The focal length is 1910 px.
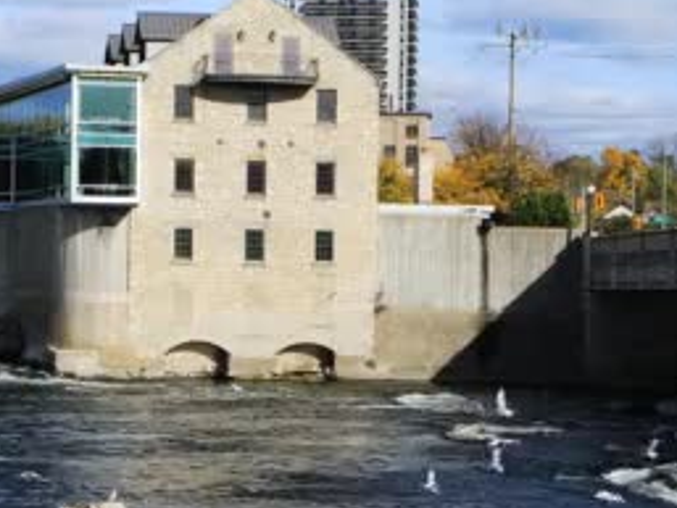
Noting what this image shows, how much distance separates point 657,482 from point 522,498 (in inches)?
208

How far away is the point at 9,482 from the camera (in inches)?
2051

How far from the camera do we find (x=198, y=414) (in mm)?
74516

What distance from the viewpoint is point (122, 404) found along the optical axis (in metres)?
78.0

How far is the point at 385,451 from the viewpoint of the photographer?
62.9 meters

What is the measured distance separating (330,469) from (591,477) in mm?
7734

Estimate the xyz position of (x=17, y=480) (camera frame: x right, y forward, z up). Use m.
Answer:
(-8.97, 52.70, -6.33)

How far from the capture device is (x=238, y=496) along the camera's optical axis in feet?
169

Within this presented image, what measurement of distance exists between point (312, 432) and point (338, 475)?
11.9 meters

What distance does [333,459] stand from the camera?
199 feet

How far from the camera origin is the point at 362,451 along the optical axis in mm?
62799

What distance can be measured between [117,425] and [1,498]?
20.1 meters

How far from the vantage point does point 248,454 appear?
201 feet

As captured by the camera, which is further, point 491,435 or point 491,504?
point 491,435

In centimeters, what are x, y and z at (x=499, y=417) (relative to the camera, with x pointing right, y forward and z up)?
(639, 7663, -652)

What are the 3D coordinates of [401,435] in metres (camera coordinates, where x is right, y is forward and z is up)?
(2.25, 68.21, -6.48)

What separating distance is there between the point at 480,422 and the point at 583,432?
182 inches

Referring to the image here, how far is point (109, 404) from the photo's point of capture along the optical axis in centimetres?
7779

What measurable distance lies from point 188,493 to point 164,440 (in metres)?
12.7

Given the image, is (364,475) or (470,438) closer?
(364,475)
